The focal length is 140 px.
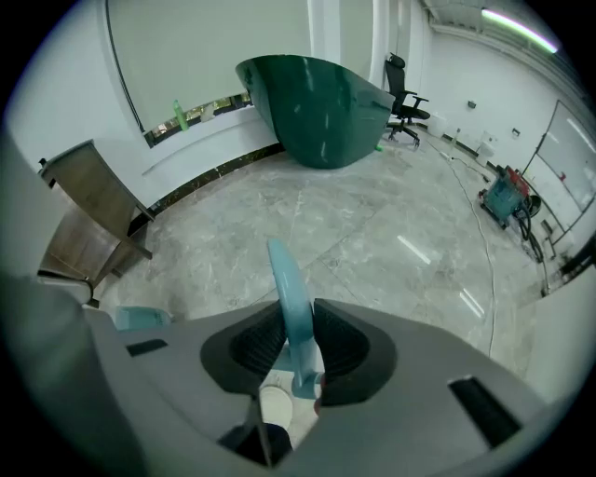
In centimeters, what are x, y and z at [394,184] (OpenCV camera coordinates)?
(64.3, -33.4, 82.9)

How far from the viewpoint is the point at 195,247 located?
2.071 feet

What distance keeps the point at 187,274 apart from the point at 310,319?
2.325 feet

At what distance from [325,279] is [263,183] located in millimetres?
733

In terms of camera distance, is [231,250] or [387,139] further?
[387,139]

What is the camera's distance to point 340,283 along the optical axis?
49.2 centimetres

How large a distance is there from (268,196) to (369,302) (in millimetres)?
742

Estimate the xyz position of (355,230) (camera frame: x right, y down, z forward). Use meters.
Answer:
(0.255, -0.014, 0.628)

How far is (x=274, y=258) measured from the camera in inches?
4.50

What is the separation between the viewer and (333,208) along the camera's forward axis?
2.364 feet

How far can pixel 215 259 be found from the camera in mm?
584

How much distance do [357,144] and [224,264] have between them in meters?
1.082

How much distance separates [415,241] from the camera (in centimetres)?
56.4

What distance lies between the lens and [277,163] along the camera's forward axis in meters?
1.068

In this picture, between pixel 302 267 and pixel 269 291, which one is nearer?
pixel 269 291

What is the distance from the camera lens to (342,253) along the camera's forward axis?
564 mm

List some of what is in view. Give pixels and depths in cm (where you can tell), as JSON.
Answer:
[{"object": "teal grip", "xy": [288, 298], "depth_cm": 9.9}, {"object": "big dark green curved counter", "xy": [317, 107], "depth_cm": 54.7}, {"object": "office chair", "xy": [406, 98]}]

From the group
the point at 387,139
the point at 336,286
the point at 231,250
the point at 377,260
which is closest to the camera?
the point at 336,286
